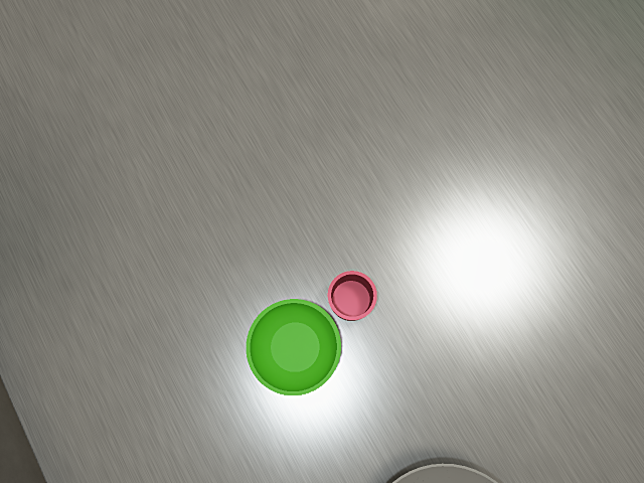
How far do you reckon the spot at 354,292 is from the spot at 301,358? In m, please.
0.092 m

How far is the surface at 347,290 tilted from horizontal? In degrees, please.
0°

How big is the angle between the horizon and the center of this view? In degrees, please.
78°

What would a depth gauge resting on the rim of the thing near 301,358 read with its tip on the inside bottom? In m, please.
0.025 m

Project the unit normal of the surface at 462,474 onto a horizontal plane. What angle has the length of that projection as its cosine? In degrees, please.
43°

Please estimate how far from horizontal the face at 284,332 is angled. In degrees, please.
1°

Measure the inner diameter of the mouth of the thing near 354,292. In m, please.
0.044 m

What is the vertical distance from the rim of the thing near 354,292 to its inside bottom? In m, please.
0.039 m

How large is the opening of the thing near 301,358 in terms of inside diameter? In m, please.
0.090 m

